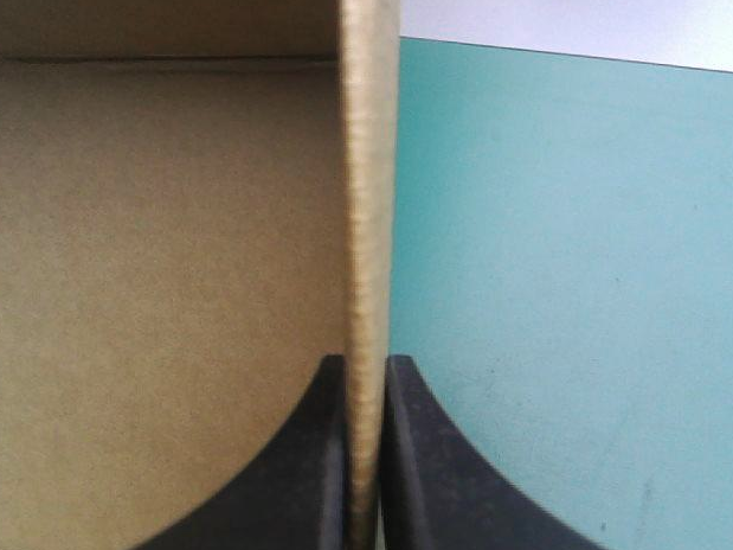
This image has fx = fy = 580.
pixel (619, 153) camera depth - 489 millimetres
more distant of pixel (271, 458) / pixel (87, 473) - pixel (87, 473)
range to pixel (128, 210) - 170 millimetres
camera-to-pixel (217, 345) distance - 175 millimetres
